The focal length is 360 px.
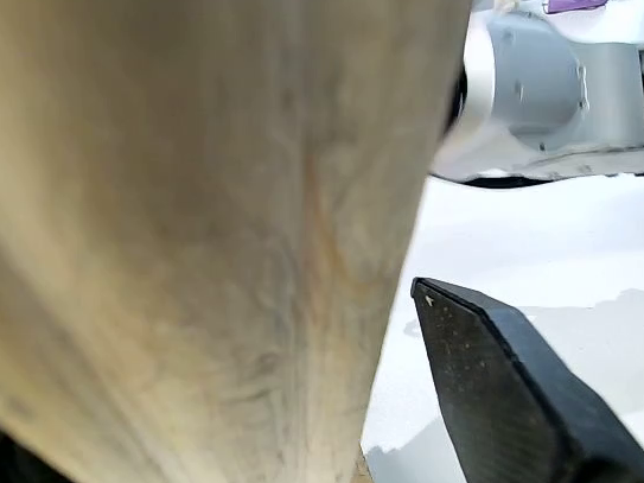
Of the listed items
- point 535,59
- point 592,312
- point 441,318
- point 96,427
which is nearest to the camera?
point 96,427

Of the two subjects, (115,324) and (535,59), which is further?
(535,59)

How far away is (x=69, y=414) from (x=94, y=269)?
0.026 metres

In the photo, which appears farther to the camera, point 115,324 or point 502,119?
point 502,119

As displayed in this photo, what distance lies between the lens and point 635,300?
0.259 meters

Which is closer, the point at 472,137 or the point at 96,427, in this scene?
the point at 96,427

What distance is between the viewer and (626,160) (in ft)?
0.623

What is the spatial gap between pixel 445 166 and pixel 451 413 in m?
0.123

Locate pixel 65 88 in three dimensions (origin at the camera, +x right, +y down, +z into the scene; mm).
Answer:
(-46, -28, 64)

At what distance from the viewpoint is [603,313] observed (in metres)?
0.256

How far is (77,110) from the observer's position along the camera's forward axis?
6.5cm

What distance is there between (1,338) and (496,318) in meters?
0.097

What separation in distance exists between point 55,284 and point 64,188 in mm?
19

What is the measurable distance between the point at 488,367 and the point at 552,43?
147mm

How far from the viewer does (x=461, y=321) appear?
75mm

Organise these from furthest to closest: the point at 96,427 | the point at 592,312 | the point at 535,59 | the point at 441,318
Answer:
the point at 592,312 → the point at 535,59 → the point at 441,318 → the point at 96,427

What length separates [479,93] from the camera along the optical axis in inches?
5.63

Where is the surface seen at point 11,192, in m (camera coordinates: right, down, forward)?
(-0.059, -0.009, 0.066)

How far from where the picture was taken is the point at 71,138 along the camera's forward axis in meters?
0.065

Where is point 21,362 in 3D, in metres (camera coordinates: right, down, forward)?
(-0.053, 0.021, 0.060)

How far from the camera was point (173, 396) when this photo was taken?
68 mm

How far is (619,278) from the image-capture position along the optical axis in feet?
0.909
